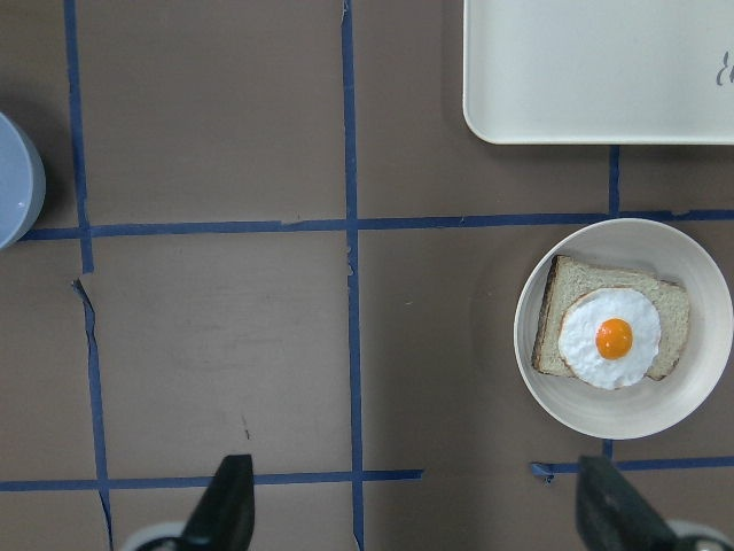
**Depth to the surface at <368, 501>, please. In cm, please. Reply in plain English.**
The camera sees the surface at <368, 501> at a depth of 50.8 centimetres.

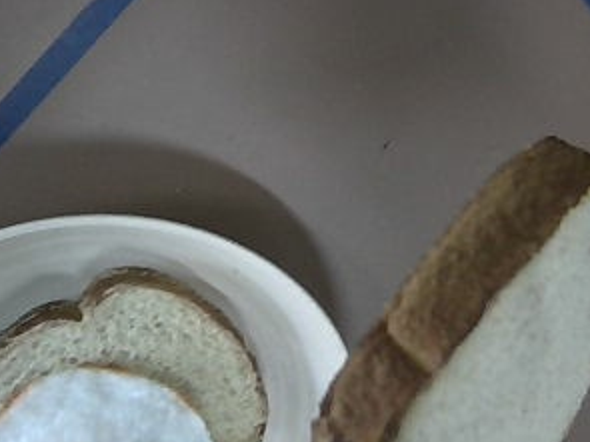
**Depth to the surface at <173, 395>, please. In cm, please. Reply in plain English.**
The camera sees the surface at <173, 395> at a depth of 34.3 centimetres.

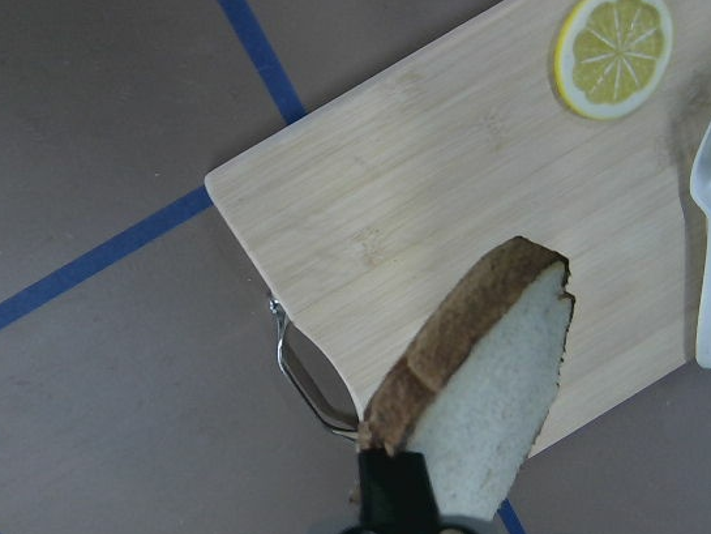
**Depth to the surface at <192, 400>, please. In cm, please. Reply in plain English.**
The camera sees the surface at <192, 400> at a depth of 30.1 centimetres.

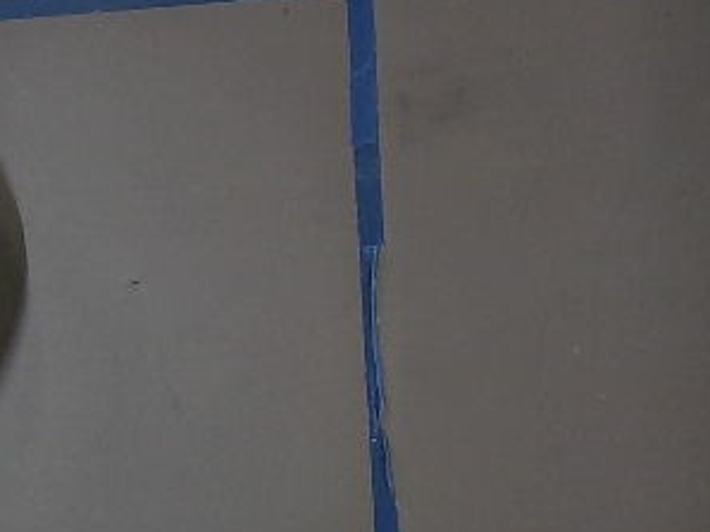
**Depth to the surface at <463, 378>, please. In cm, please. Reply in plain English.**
The camera sees the surface at <463, 378> at a depth of 44.1 centimetres.

